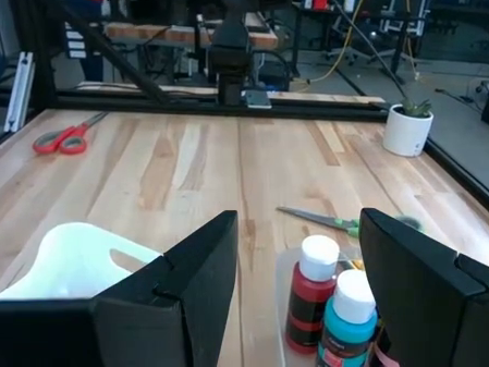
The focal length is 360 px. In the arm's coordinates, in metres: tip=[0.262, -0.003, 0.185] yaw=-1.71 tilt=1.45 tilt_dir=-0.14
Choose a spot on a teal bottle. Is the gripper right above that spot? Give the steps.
Teal bottle: pixel (349, 314)
Spot straight below the gripper: below the image
Offset right in the image ≈ 0.043 m
Offset up in the image ≈ 0.070 m
Image right, in the arm's axes = (cos(yaw), sin(yaw)) = (cos(-1.71), sin(-1.71)) = (-0.139, -0.990)
Image up, in the arm's axes = (-sin(yaw), cos(yaw)) = (0.990, -0.139)
Move = offset right × image right + offset up × image up = 0.043 × (-0.139, -0.990) + 0.070 × (0.990, -0.139) = (0.063, -0.052) m
Target = tip + move = (0.262, -0.003) + (0.063, -0.052) = (0.325, -0.055) m
Length of the move = √(0.063² + (-0.052)²) = 0.082 m
Lined up (within 0.02 m)? 0.082 ≥ 0.02, so no
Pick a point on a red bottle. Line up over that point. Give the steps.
Red bottle: pixel (305, 291)
Spot straight below the gripper: below the image
Offset right in the image ≈ 0.017 m
Offset up in the image ≈ 0.093 m
Image right, in the arm's axes = (cos(yaw), sin(yaw)) = (cos(-1.71), sin(-1.71)) = (-0.139, -0.990)
Image up, in the arm's axes = (-sin(yaw), cos(yaw)) = (0.990, -0.139)
Move = offset right × image right + offset up × image up = 0.017 × (-0.139, -0.990) + 0.093 × (0.990, -0.139) = (0.090, -0.030) m
Target = tip + move = (0.262, -0.003) + (0.090, -0.030) = (0.352, -0.033) m
Length of the move = √(0.090² + (-0.030)²) = 0.095 m
Lined up already (within 0.02 m)? 0.095 ≥ 0.02, so no
